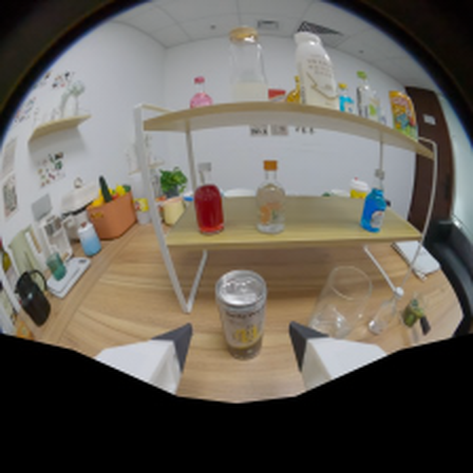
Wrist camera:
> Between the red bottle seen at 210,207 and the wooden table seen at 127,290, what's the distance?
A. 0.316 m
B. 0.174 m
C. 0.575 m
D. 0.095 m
A
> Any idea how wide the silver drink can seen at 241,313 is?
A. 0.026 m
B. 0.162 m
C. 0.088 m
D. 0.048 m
D
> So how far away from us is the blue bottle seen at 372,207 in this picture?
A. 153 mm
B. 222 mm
B
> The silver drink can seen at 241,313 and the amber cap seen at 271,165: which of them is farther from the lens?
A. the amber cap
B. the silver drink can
A
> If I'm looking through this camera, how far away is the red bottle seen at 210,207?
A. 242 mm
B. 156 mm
A
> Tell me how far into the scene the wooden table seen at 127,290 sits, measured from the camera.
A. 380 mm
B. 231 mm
A
